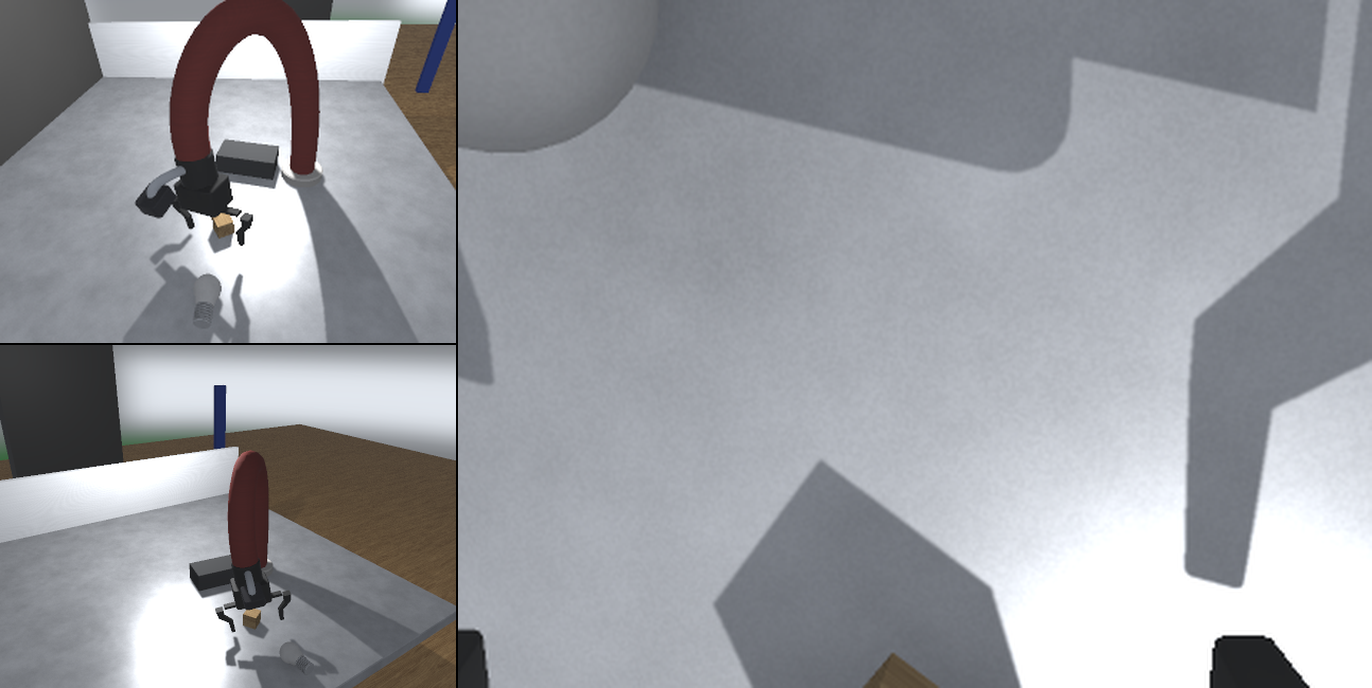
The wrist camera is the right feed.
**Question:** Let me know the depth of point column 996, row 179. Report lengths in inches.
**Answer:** 5.6 inches

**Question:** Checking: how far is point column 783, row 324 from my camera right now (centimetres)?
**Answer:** 15.3 centimetres

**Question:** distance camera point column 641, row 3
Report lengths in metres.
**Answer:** 0.123 metres

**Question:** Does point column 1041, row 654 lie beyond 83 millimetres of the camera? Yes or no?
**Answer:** Yes

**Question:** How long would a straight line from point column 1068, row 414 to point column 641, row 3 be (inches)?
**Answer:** 3.2 inches

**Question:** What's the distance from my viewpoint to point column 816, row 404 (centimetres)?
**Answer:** 15.5 centimetres

